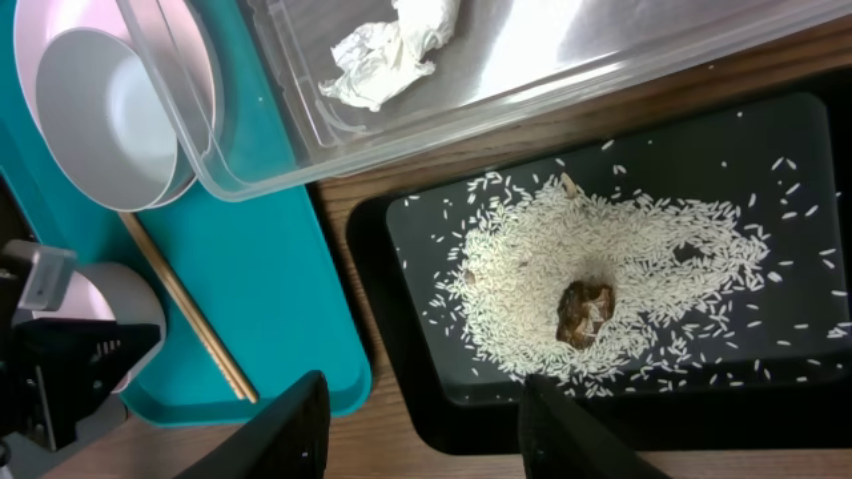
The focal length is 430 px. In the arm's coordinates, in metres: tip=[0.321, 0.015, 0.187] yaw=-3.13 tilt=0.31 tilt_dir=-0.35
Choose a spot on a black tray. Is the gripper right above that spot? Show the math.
Black tray: at (764, 414)
Spot straight below the gripper: (512, 201)
Offset right in the image ≈ 0.154 m
Offset up in the image ≈ -0.113 m
Image right, in the arm's axes = (cos(yaw), sin(yaw)) = (cos(-3.13), sin(-3.13)) = (-1.000, -0.012)
Image up, in the arm's axes = (-sin(yaw), cos(yaw)) = (0.012, -1.000)
Move = offset right × image right + offset up × image up = 0.154 × (-1.000, -0.012) + (-0.113) × (0.012, -1.000) = (-0.155, 0.111) m
Target = tip + move = (0.321, 0.015) + (-0.155, 0.111) = (0.166, 0.126) m
Length of the move = √((-0.155)² + 0.111²) = 0.191 m
Lined up (within 0.02 m)? 0.191 ≥ 0.02, so no
